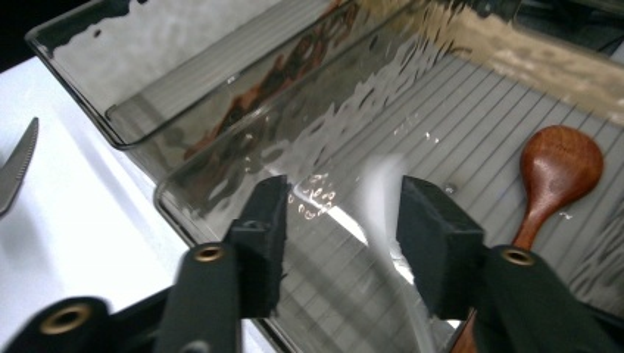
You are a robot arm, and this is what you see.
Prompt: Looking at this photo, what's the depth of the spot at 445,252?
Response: 7.3 cm.

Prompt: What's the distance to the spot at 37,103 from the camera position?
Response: 29.4 cm.

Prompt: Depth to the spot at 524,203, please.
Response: 18.9 cm.

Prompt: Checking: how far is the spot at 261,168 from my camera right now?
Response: 17.5 cm.

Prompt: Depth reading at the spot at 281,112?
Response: 16.2 cm.

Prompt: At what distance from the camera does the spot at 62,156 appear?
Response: 25.5 cm.

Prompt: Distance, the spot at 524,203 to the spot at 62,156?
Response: 33.5 cm.

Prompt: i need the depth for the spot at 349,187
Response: 20.8 cm.

